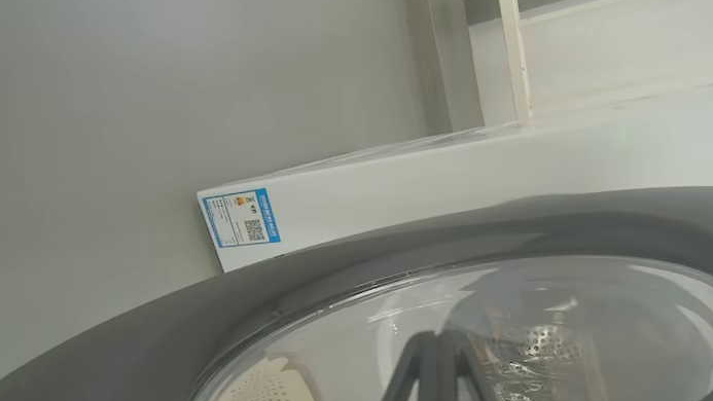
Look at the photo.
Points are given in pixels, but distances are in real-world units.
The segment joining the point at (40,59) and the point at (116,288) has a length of 24 centimeters.
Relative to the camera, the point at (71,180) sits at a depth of 55 centimeters.
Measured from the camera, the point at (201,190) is 67 centimeters away.
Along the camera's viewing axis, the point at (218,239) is 68 centimeters out.
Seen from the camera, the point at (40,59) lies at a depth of 55 centimeters.
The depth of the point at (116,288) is 57 centimeters.
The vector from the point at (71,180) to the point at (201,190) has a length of 15 centimeters.
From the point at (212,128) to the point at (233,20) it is 17 centimeters.
